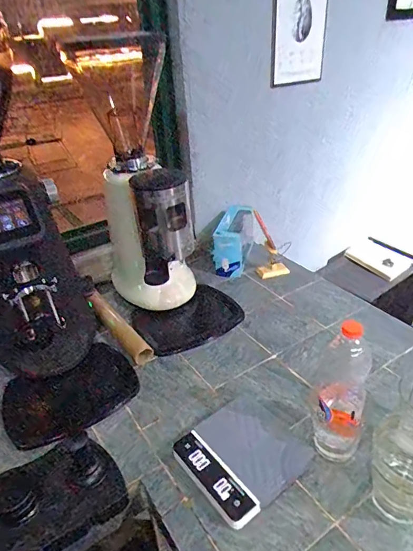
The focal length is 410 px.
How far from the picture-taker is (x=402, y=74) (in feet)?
5.591

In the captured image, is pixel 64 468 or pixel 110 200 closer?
pixel 64 468

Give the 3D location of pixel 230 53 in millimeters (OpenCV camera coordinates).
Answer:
(66, -610, 1128)

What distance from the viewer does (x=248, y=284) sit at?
1112mm

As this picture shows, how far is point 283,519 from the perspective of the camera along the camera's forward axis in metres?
0.570

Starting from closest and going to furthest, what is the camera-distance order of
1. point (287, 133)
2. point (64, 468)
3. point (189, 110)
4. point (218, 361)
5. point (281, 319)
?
1. point (64, 468)
2. point (218, 361)
3. point (281, 319)
4. point (189, 110)
5. point (287, 133)

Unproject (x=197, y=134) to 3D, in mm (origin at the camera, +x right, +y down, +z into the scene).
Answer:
(-26, -403, 1168)

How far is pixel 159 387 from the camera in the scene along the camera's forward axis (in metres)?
0.802

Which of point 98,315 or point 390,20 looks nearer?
point 98,315

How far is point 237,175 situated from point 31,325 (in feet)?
2.662

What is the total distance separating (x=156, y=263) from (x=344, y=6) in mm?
1034

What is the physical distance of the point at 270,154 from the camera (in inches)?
53.61

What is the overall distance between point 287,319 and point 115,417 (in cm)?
43.9

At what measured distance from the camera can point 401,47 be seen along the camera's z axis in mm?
1590

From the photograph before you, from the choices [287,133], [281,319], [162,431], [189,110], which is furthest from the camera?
[287,133]

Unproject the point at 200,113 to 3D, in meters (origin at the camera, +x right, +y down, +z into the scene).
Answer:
(-0.016, -0.456, 1.153)

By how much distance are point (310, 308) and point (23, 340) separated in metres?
0.649

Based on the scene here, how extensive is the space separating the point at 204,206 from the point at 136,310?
458mm

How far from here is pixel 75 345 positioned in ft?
2.996

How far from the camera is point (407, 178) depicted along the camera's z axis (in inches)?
86.77

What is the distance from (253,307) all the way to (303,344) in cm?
18.0

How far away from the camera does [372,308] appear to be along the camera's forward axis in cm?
97.7
